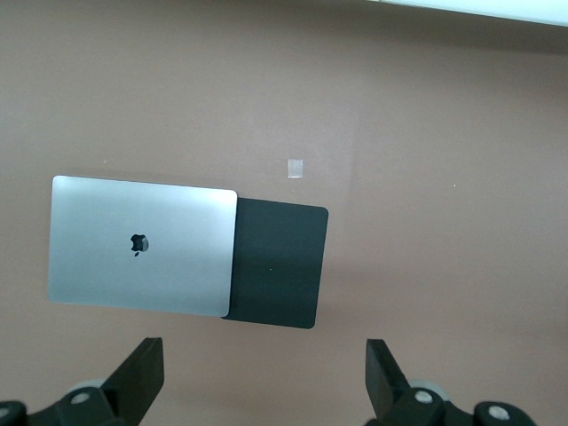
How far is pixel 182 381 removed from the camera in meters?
0.588

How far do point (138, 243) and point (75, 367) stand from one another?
24.9cm

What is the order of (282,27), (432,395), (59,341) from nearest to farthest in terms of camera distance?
1. (432,395)
2. (282,27)
3. (59,341)

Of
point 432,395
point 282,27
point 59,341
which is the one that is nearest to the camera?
point 432,395

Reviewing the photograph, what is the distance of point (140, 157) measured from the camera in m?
0.564

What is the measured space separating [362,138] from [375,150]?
0.098 ft

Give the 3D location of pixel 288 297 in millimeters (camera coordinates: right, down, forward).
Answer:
(4, 135, 576)

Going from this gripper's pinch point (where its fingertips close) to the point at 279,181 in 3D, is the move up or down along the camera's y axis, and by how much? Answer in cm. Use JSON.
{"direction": "up", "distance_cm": 12.0}

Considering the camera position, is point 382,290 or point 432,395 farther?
point 382,290

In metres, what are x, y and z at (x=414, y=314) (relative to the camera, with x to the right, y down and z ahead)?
(0.215, 0.166, 0.580)

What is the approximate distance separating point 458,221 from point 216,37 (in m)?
0.498

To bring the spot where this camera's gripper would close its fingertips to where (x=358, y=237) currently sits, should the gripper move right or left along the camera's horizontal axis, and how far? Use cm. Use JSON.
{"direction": "right", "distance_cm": 12.9}

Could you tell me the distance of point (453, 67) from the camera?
55.3cm

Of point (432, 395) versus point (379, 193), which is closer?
point (432, 395)

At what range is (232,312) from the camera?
0.577 meters

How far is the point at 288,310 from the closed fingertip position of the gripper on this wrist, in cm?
42.4

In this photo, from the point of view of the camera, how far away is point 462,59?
55.2 cm

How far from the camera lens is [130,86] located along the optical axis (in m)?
0.556

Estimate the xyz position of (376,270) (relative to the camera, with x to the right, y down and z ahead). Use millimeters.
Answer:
(150, 89, 575)

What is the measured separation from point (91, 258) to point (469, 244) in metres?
0.627

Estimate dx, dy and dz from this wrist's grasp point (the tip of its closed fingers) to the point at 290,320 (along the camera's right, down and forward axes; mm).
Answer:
(17, 113, 415)

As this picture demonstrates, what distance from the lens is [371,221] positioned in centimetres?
57.0

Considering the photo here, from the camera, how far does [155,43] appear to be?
55.1cm

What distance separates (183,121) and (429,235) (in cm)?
44.9

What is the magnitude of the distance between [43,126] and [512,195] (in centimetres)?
78.4

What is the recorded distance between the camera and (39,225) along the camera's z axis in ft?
1.873

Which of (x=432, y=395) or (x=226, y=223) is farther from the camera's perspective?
(x=226, y=223)
